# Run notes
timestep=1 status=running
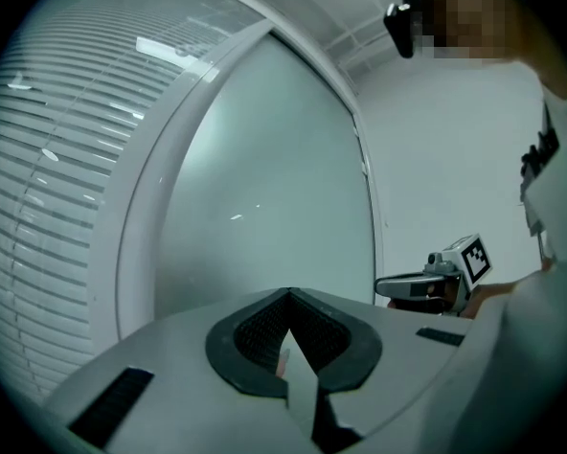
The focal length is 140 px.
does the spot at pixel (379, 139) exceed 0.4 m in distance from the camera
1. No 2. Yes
2
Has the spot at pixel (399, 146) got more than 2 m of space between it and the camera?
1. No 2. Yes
1
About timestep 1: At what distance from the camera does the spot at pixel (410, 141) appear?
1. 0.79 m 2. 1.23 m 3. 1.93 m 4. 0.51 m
1
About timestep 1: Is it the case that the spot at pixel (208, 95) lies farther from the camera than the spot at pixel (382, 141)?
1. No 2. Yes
1
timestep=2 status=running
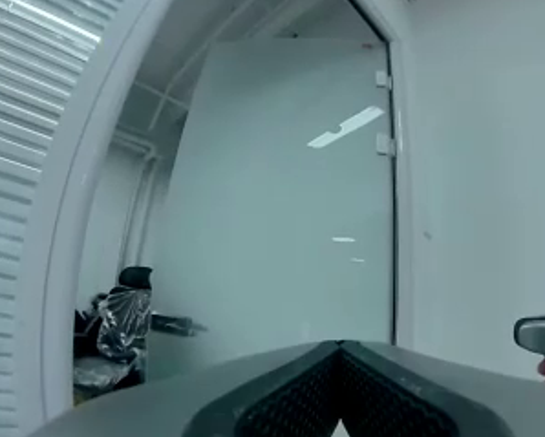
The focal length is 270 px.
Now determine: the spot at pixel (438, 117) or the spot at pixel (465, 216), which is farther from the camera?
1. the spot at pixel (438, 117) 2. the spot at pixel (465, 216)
1
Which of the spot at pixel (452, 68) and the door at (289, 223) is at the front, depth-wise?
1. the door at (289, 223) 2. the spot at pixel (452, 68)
1
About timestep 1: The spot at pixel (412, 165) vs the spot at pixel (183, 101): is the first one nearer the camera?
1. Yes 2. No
2
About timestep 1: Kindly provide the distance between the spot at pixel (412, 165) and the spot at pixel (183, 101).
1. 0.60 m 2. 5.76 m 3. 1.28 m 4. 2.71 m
3
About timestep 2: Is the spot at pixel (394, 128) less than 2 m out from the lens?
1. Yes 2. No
1
